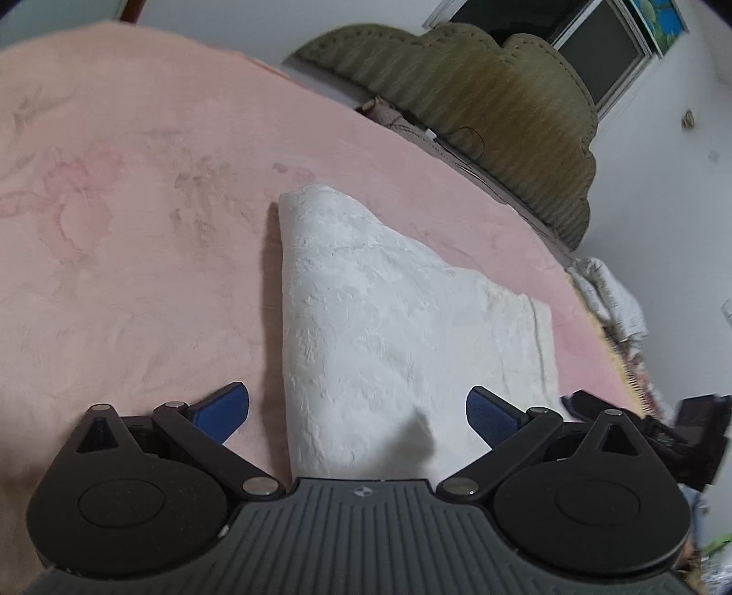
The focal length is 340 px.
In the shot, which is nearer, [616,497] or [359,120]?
[616,497]

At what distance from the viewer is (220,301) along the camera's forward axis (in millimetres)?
167

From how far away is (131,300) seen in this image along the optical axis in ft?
0.440

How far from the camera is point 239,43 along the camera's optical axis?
0.995 m

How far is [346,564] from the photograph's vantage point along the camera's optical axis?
0.042m

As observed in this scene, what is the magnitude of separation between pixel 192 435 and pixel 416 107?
1.576 m

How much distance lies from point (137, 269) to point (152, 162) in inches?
4.08

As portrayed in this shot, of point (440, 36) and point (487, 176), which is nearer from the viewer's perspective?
point (440, 36)

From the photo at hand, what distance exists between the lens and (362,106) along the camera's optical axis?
48.04 inches

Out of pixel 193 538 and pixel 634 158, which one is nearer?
pixel 193 538

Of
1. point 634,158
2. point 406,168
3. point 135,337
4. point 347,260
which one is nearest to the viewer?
point 135,337

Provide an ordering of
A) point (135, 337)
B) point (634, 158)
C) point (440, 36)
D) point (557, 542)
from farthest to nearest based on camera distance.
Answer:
point (634, 158) > point (440, 36) > point (135, 337) > point (557, 542)

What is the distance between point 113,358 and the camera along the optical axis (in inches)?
4.48

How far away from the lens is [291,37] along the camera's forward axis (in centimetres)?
102.5

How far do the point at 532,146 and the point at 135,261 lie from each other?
6.235 feet

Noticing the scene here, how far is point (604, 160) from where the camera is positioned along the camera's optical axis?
1.601m

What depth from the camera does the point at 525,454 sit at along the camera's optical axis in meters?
0.071

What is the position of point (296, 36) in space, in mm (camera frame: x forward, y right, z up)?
(1025, -278, 1096)

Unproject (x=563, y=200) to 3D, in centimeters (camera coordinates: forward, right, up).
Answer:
(179.4, 123.4, 67.7)

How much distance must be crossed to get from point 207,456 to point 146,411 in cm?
6.5

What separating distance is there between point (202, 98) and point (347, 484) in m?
0.391

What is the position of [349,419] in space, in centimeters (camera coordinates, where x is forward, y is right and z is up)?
(13.4, -0.6, -4.5)

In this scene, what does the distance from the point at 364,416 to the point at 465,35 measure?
159.8 centimetres
